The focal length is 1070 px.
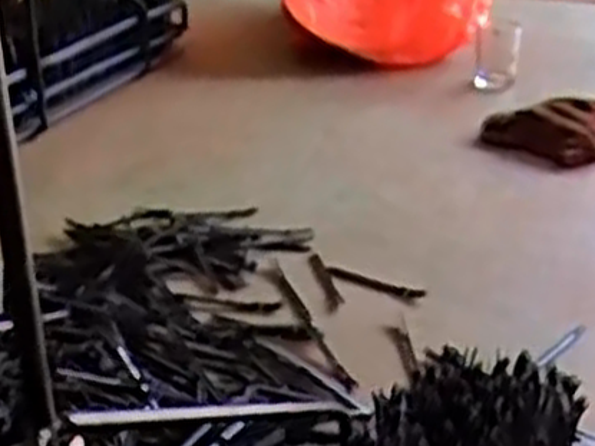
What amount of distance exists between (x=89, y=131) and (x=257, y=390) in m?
0.478

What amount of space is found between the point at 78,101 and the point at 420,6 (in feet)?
1.315

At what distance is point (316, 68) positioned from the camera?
132.0 cm

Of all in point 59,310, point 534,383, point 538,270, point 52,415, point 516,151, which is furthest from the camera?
point 516,151

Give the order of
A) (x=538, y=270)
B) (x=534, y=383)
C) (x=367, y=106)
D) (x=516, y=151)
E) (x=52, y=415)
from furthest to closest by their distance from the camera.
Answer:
(x=367, y=106)
(x=516, y=151)
(x=538, y=270)
(x=534, y=383)
(x=52, y=415)

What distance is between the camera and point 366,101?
3.914ft

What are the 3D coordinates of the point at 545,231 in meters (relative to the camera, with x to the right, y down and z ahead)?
(0.209, 0.007, 0.917)

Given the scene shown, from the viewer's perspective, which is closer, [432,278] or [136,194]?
[432,278]

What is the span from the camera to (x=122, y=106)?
1.158m

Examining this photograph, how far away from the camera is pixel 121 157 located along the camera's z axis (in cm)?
110.1

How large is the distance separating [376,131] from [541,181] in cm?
19.5

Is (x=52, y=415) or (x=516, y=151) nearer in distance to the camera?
(x=52, y=415)

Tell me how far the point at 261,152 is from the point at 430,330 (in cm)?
35.2

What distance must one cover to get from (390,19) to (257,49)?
24.5 centimetres

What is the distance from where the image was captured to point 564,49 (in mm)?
1208

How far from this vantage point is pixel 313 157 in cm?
107.1

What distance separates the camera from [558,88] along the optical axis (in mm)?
1172

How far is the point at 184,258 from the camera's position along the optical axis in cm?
89.5

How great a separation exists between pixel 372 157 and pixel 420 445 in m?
0.588

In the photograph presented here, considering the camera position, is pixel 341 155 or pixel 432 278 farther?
pixel 341 155

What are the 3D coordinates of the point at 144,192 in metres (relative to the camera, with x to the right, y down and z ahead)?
(-0.154, -0.030, 1.071)

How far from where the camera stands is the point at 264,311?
835 millimetres

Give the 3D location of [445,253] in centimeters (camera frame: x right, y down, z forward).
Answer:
(12.4, 2.5, 91.1)
